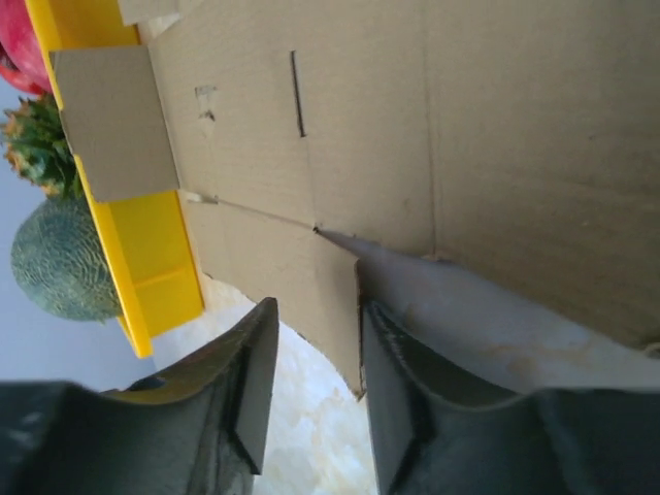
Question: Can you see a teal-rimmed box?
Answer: No

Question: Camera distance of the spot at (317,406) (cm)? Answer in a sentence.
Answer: The distance between the camera and the spot at (317,406) comes out to 21.6 centimetres.

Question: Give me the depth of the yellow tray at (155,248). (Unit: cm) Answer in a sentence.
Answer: The camera sees the yellow tray at (155,248) at a depth of 31.2 centimetres.

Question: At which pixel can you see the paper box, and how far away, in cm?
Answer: (464,124), 9.7 centimetres

